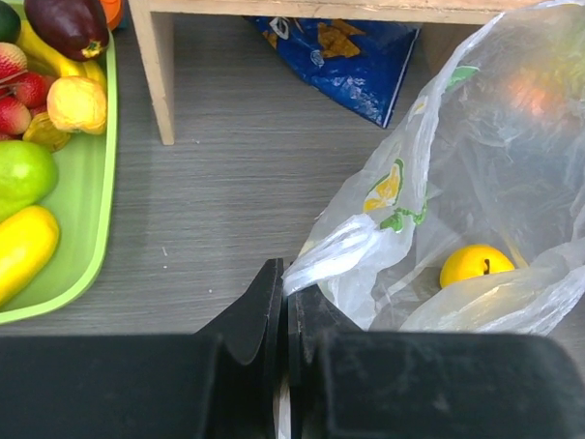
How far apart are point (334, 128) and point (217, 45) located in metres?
0.201

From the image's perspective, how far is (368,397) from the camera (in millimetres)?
31

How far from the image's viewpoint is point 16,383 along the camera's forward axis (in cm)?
3.2

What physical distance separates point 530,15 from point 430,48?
33.8cm

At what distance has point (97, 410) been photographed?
3.1 centimetres

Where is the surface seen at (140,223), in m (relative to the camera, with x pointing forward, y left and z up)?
(0.467, 0.171, -0.005)

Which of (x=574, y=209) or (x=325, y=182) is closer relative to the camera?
(x=574, y=209)

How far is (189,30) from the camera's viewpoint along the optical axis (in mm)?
581

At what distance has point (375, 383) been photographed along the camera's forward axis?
0.032 m

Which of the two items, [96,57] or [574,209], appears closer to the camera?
[574,209]

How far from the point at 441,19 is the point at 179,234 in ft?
1.117

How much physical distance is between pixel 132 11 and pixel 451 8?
26.8cm

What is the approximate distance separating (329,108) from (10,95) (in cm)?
37.3

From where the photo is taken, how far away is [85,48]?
41.9cm

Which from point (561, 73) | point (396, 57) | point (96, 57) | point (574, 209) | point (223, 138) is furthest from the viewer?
point (396, 57)

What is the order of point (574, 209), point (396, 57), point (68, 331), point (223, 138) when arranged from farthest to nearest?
point (396, 57), point (223, 138), point (68, 331), point (574, 209)

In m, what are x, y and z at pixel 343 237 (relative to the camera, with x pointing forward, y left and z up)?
(0.129, -0.016, -0.005)

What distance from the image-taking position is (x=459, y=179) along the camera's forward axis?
18.54 inches

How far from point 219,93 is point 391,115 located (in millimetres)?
234

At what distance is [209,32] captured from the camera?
1.918ft

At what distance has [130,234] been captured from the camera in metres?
0.461

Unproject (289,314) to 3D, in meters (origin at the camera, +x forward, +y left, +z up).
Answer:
(0.096, 0.001, -0.022)

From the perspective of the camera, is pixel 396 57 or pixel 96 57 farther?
pixel 396 57
